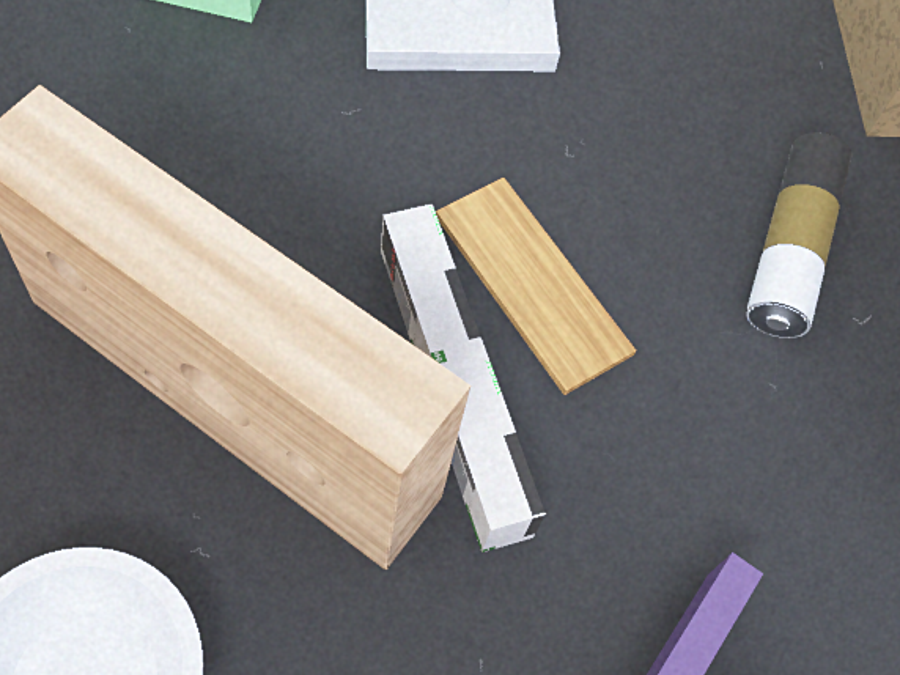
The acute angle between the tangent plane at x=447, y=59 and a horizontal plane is 88 degrees.
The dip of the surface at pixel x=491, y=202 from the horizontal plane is 0 degrees.
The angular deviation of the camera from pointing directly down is 27 degrees.
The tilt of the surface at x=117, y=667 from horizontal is 0 degrees.
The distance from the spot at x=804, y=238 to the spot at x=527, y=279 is 3.2 inches.
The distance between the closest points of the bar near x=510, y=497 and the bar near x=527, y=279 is 0.3 inches.
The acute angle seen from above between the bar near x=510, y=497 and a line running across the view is 72 degrees.
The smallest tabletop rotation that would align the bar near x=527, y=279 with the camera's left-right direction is 57 degrees.
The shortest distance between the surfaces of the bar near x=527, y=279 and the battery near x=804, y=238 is 1.4 inches.
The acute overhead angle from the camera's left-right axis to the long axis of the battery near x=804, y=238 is 70 degrees.
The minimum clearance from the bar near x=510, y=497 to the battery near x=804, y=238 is 3.2 inches.
